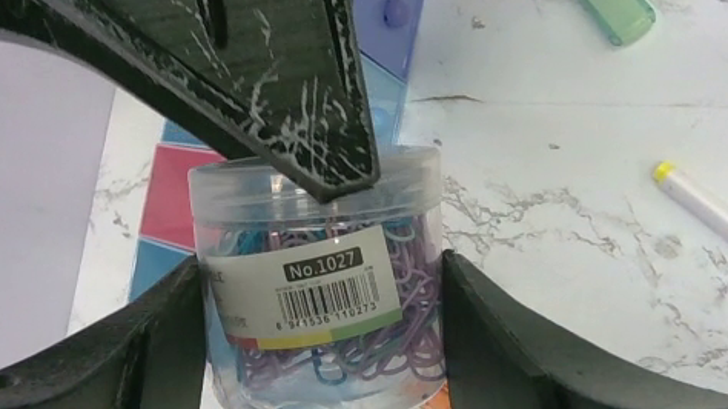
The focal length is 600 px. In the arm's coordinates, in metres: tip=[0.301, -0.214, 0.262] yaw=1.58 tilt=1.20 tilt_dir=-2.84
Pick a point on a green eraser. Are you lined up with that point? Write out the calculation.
Green eraser: pixel (624, 14)
Spot straight below the gripper: (327, 268)
Error right in the image ≈ 0.035 m
Error up in the image ≈ 0.159 m
Image right, in the arm's axes = (cos(yaw), sin(yaw)) = (cos(1.58), sin(1.58)) = (-0.009, 1.000)
Image up, in the arm's axes = (-sin(yaw), cos(yaw)) = (-1.000, -0.009)
Move = error right · image right + error up · image up = 0.035 · (-0.009, 1.000) + 0.159 · (-1.000, -0.009) = (-0.159, 0.034) m
Target = tip + move = (0.301, -0.214) + (-0.159, 0.034) = (0.142, -0.180) m
Length of the move = √((-0.159)² + 0.034²) = 0.163 m
Lined up (within 0.02 m)? 0.163 ≥ 0.02, so no
